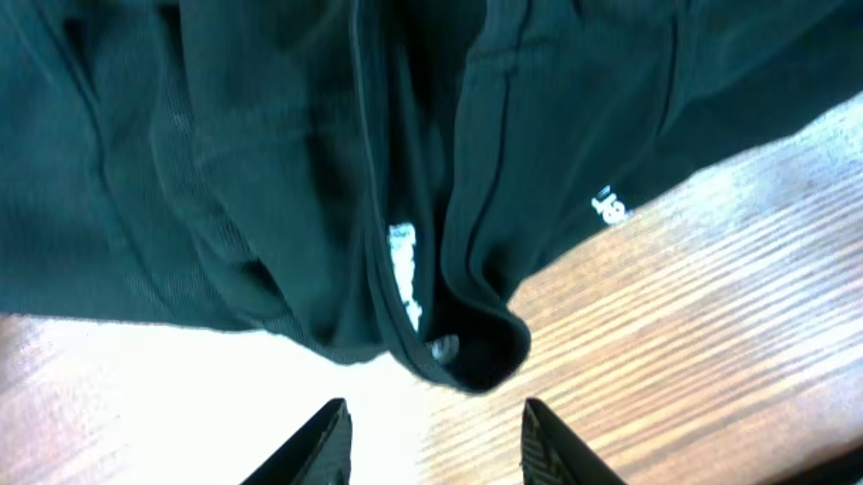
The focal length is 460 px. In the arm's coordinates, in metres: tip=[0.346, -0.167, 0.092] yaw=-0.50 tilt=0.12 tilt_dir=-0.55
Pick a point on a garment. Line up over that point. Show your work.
Garment: pixel (304, 169)
Going straight down, the gripper lands at: (415, 279)
Gap right in the image ~ -0.032 m
Gap up in the image ~ 0.034 m
Image right, in the arm's axes = (cos(yaw), sin(yaw)) = (cos(-0.50), sin(-0.50)) = (0.878, -0.479)
Image up, in the arm's axes = (-sin(yaw), cos(yaw)) = (0.479, 0.878)
Move = gap right * image right + gap up * image up = -0.032 * (0.878, -0.479) + 0.034 * (0.479, 0.878) = (-0.012, 0.045) m
Target = tip + move = (0.346, -0.167) + (-0.012, 0.045) = (0.334, -0.122) m
Distance to move = sqrt((-0.012)**2 + 0.045**2) = 0.047 m
Lined up before moving (within 0.02 m)? 0.047 >= 0.02, so no
